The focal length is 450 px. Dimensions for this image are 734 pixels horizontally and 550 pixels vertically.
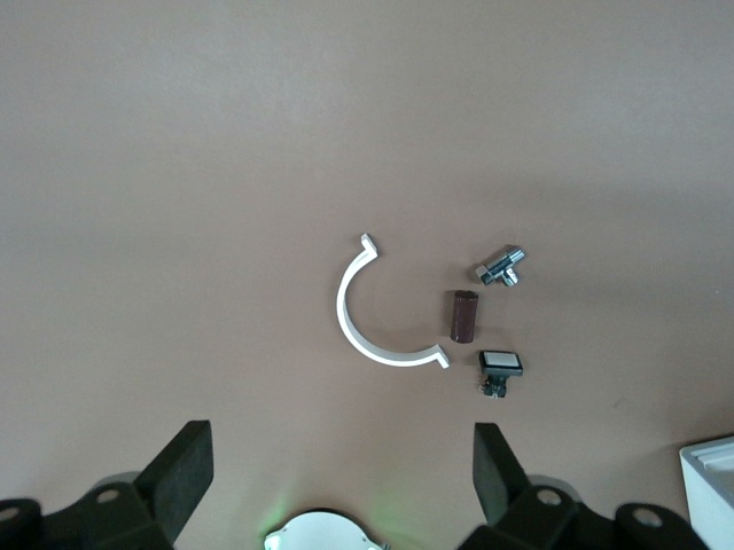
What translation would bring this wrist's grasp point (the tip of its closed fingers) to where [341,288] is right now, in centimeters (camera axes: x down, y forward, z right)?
(-5.2, 38.4, -2.6)

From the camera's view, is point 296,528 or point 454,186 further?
point 296,528

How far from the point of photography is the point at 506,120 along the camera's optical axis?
490 millimetres

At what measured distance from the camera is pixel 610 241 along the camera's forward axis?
0.526 metres

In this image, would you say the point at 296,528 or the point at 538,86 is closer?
the point at 538,86

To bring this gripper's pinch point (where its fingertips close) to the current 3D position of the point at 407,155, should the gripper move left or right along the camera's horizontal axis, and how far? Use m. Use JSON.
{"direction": "right", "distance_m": 0.053}

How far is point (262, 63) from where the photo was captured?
486 mm

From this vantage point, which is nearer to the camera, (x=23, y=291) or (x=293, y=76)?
(x=293, y=76)

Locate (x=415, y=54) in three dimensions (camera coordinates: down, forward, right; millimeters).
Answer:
(-242, 474, 48)

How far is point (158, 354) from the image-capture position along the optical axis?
2.013 ft

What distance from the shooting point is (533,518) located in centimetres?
9.7

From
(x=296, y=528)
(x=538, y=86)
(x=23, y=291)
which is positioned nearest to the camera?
(x=538, y=86)

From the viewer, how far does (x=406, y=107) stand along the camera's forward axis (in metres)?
0.492

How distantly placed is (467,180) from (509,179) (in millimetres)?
48

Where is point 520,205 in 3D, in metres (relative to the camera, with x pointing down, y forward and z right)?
(-0.087, 0.519, 0.175)

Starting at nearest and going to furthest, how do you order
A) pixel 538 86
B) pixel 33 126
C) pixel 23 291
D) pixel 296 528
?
pixel 538 86 < pixel 33 126 < pixel 23 291 < pixel 296 528

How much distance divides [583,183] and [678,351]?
261 millimetres

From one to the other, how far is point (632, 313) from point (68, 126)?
0.722m

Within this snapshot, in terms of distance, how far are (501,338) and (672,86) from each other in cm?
33.8

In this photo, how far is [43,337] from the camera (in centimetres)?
61.5

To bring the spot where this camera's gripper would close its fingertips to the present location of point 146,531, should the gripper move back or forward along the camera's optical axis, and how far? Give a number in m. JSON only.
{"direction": "back", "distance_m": 0.079}

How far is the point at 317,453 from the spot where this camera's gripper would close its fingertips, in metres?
0.528

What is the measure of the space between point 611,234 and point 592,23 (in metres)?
0.229

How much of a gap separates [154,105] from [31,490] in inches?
25.47

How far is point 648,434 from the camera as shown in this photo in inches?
24.03

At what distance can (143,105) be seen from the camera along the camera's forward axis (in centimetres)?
50.8

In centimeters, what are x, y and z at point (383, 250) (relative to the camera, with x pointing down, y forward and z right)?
(-3.6, 54.7, 1.6)
